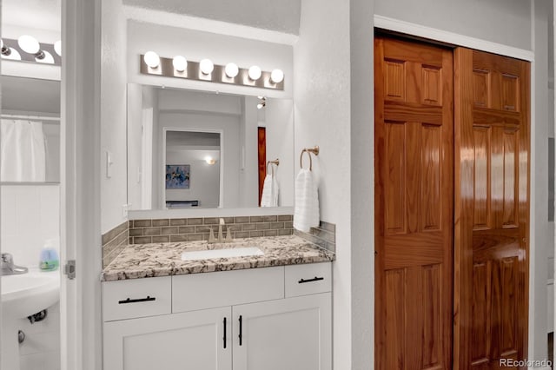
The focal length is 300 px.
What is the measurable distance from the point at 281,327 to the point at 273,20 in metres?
1.99

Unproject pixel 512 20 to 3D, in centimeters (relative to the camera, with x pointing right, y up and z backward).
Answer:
(162, 114, -211)

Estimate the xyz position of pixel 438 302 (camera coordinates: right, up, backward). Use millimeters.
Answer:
(995, -731, -1894)

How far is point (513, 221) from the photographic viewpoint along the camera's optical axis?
2086 millimetres

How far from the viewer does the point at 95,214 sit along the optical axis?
1388mm

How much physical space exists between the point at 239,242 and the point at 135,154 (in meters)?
0.91

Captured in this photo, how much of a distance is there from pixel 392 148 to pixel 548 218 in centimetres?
160

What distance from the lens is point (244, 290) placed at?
162cm

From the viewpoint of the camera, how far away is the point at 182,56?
2.13 m

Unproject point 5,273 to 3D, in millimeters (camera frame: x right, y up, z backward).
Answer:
(-1400, -453, -1567)

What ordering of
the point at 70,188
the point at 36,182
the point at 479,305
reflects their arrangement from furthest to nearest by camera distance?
the point at 479,305 > the point at 36,182 > the point at 70,188

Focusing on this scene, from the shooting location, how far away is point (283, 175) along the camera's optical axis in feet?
7.71

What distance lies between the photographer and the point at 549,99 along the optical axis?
7.11 feet

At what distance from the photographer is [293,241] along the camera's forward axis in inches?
84.7

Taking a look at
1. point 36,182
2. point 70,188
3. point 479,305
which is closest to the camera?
point 70,188

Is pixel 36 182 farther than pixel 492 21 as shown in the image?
No

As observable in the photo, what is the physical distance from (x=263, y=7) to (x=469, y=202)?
188 centimetres

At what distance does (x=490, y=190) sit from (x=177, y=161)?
2113 millimetres

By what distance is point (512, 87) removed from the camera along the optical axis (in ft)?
6.80

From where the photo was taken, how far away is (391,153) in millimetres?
1781

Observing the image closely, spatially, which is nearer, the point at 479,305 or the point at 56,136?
the point at 56,136

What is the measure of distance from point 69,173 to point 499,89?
2.55 metres

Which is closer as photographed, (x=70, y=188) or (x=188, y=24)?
(x=70, y=188)
